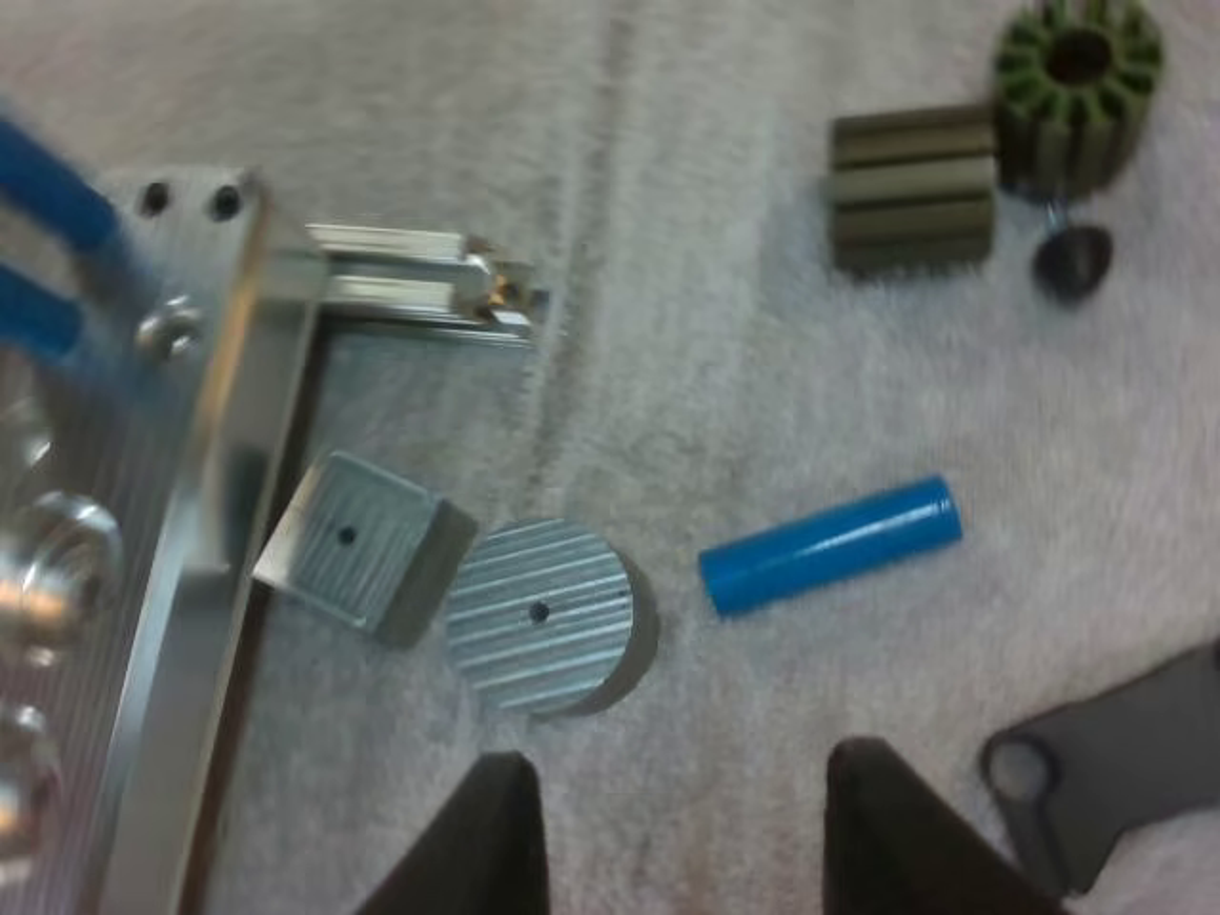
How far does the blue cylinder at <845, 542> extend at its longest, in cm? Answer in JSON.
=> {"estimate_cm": 6.1}
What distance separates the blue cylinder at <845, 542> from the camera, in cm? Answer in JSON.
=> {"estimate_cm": 27.7}
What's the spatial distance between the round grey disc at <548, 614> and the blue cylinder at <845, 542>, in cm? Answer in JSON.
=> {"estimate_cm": 7.3}
